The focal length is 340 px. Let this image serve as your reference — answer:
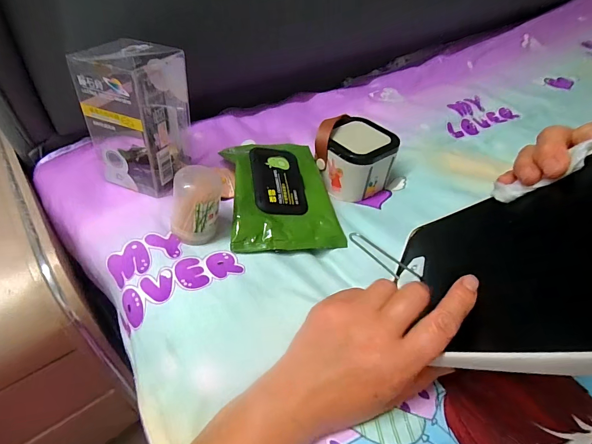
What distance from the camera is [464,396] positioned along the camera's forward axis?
0.264m

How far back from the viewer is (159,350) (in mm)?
281

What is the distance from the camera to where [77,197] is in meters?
0.360

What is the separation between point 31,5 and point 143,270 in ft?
0.969

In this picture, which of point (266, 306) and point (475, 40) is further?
point (475, 40)

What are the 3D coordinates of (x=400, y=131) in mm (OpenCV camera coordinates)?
(160, -139, 530)

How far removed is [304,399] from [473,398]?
0.444ft

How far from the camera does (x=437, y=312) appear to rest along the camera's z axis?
0.224 meters

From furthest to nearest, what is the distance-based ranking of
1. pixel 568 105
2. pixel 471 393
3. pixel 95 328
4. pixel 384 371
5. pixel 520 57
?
pixel 520 57
pixel 568 105
pixel 95 328
pixel 471 393
pixel 384 371

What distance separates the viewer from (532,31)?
37.22 inches

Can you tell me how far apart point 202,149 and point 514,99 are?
1.980ft

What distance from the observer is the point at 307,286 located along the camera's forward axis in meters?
0.323

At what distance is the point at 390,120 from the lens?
1.774ft

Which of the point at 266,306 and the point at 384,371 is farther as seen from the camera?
the point at 266,306

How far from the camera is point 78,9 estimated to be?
349 millimetres

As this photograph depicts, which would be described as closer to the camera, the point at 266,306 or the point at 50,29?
the point at 266,306

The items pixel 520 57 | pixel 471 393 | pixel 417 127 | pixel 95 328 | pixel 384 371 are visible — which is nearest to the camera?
pixel 384 371

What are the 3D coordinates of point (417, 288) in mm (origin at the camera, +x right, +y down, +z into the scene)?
(81, 45, 234)

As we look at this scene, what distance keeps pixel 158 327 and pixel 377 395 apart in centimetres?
18.4

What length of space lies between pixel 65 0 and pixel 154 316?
1.109 feet

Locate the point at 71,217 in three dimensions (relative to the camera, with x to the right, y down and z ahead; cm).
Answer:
(-24.2, -0.5, 35.0)

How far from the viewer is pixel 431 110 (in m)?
0.587

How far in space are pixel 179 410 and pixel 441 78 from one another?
28.96 inches
